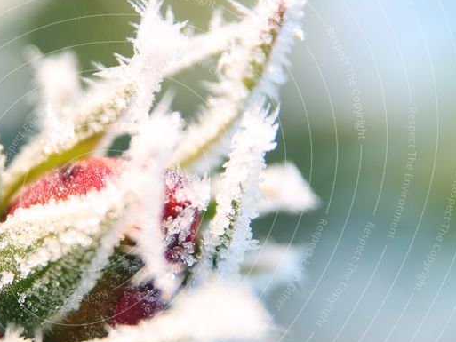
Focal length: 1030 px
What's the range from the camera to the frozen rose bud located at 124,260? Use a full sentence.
In this image, the depth of the frozen rose bud located at 124,260 is roughly 7.3 centimetres.
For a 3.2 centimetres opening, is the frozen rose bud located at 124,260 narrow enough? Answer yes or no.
Yes
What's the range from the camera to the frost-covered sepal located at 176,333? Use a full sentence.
Looking through the camera, the frost-covered sepal located at 176,333 is about 7.6 centimetres away.
